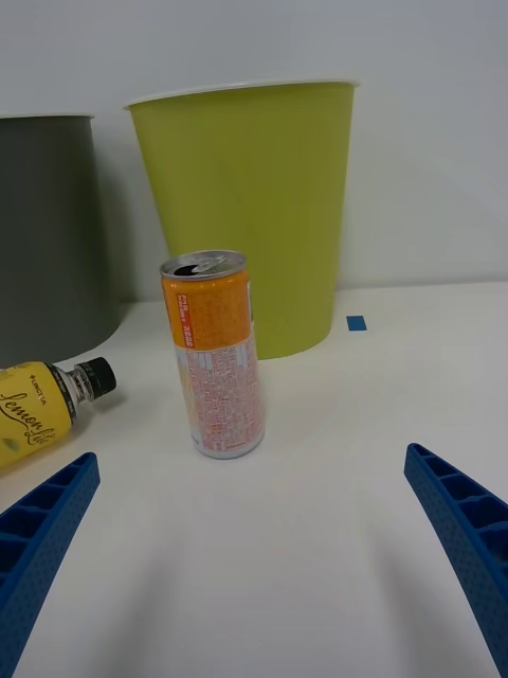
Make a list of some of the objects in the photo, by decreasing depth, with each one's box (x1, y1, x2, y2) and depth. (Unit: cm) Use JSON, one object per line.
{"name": "blue tape square", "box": [346, 316, 367, 332], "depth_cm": 45.8}
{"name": "dark gray trash bin", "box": [0, 114, 119, 368], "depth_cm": 42.0}
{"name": "yellow-green trash bin", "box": [127, 81, 356, 358], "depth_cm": 31.5}
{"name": "yellow plastic bottle", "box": [0, 358, 116, 468], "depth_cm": 28.7}
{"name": "orange beverage can", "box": [161, 250, 264, 459], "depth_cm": 22.7}

